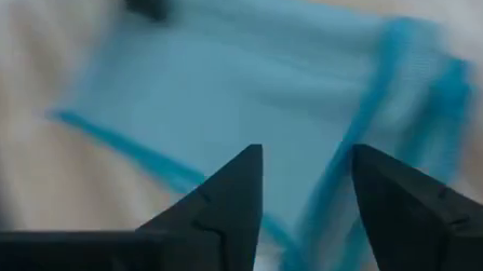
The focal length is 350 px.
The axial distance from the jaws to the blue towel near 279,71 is 0.08 m.
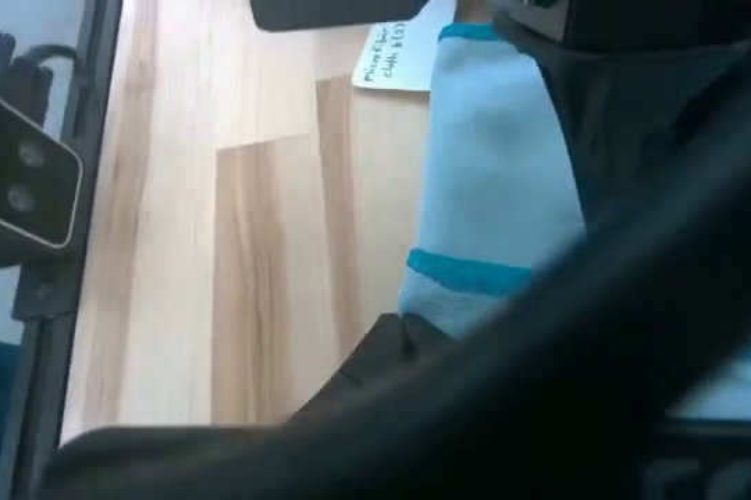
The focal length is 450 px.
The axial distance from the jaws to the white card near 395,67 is 0.11 m.
